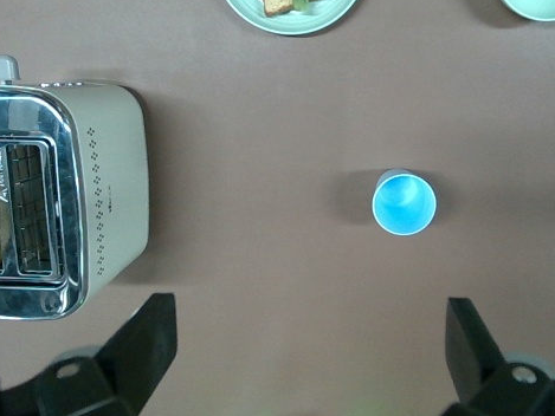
Please report the distance between the fingertips and the toaster. My estimate: 0.412 m.
